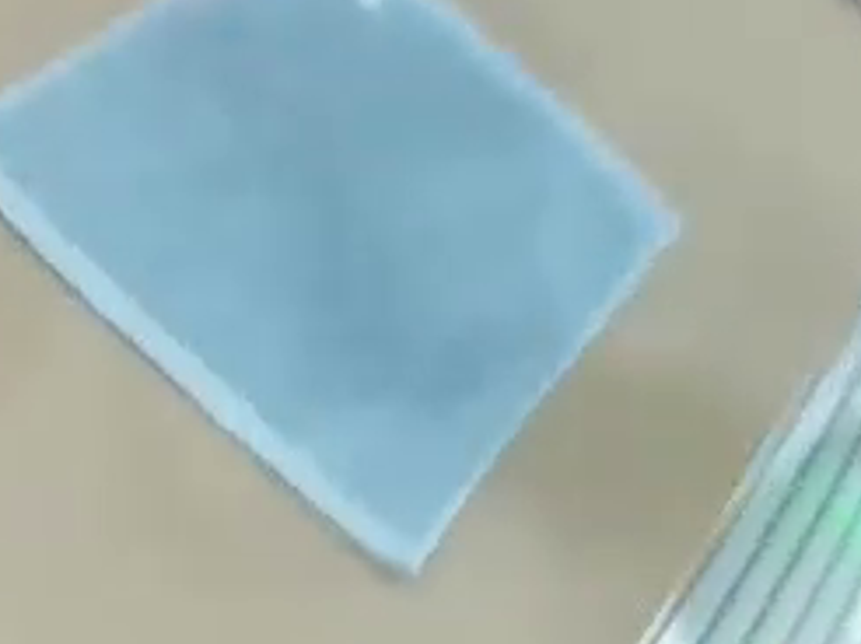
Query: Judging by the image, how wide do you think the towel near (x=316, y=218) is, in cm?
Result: 32.8
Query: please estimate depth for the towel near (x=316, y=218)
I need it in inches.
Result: 27.9
